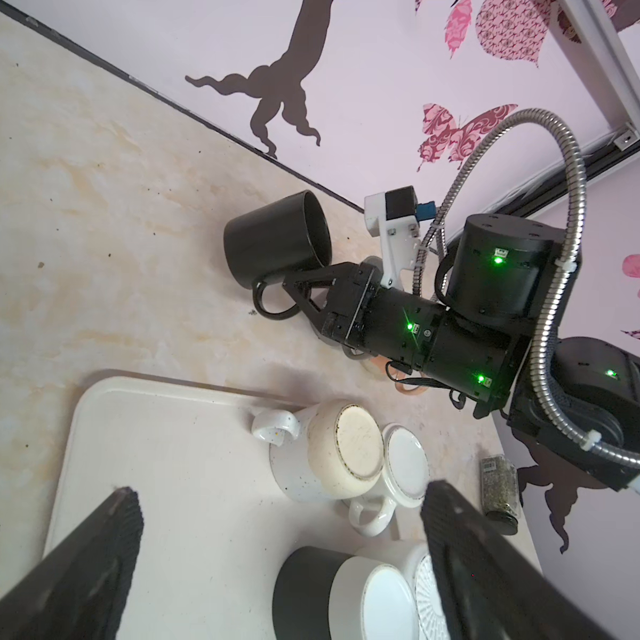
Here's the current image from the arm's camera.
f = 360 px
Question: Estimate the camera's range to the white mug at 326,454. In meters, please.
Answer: 0.329 m.

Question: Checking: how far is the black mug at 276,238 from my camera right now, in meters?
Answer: 0.368 m.

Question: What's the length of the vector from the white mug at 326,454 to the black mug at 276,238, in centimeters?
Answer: 20.2 cm.

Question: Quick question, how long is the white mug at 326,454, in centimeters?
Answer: 11.8 cm.

